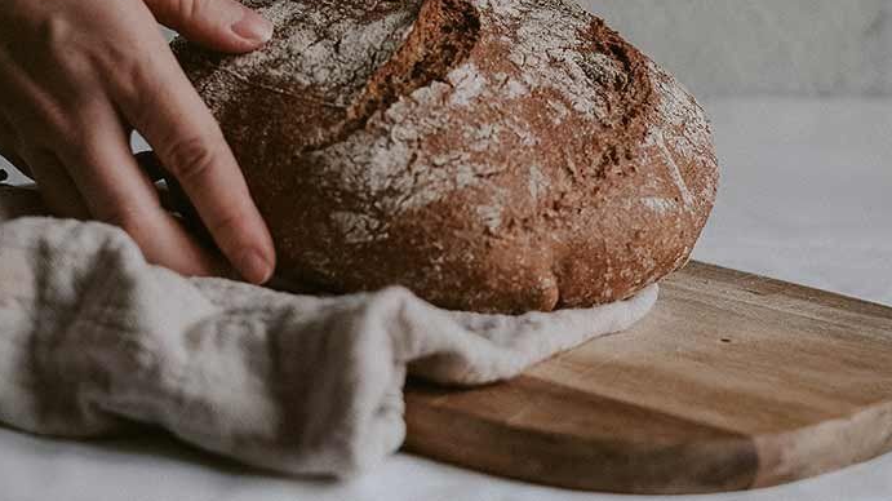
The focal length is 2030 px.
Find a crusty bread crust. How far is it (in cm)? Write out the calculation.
Pixel: (460, 141)
Opposite edges: (177, 56), (711, 203)
Apparent size = sqrt((711 - 177)^2 + (203 - 56)^2) = 554 px
True size ≈ 19.0 cm
Distance from the camera = focal length * true size / apparent size = 2030 * 19.0 / 554 = 69.6 cm
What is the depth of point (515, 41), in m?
0.721
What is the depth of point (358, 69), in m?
0.700
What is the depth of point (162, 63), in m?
0.673
